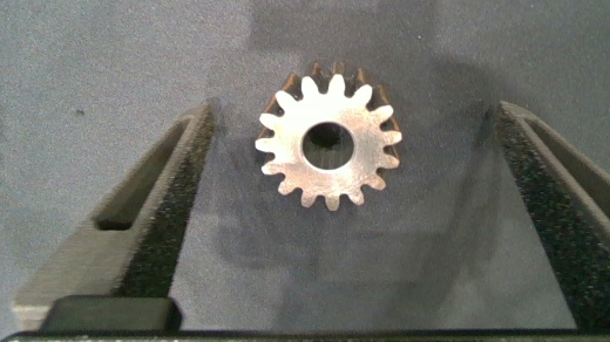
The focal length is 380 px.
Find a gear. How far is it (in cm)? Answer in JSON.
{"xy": [330, 141], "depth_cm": 12.8}
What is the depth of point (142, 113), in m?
0.136
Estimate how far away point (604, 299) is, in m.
0.075
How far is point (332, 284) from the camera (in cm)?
15.7
